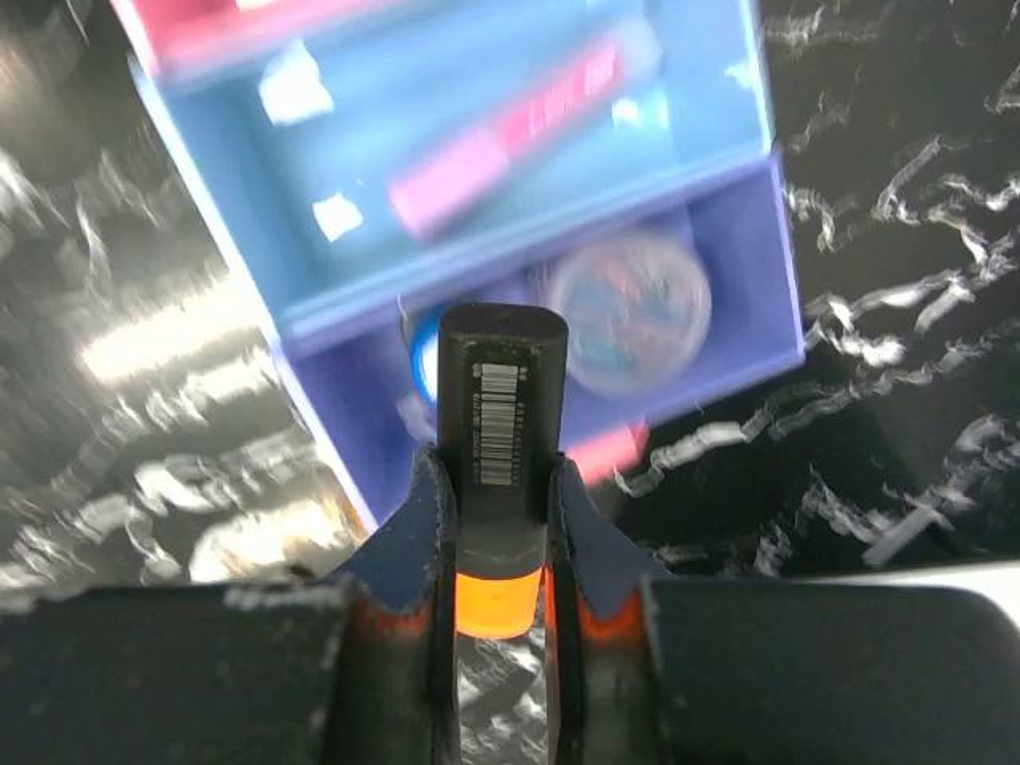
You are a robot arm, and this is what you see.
What's the grasp width for the orange-capped dark tube at (501, 351), in inches? Digits only.
Answer: 0.9
At what distance from the camera does the orange-capped dark tube at (501, 351) appear, in inches? Digits only.
Answer: 4.5
Tell me the distance between the orange-capped dark tube at (501, 351) and the pink marker at (475, 160). Answer in inches. Digits only.
Answer: 5.5
